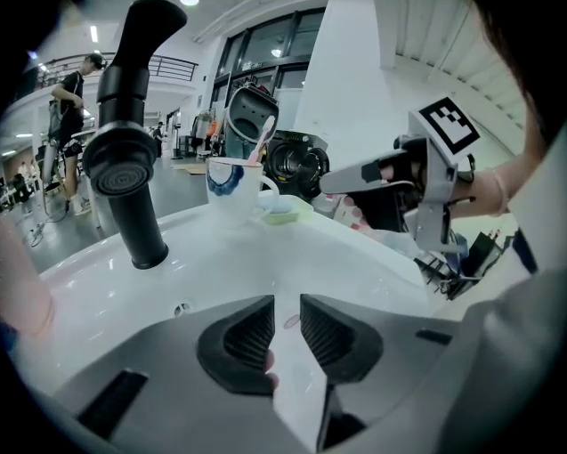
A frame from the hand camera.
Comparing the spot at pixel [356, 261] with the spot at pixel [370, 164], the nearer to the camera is the spot at pixel [370, 164].
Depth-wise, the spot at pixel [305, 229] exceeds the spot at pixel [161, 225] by 9 centimetres.
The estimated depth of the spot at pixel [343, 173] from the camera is 14 centimetres.
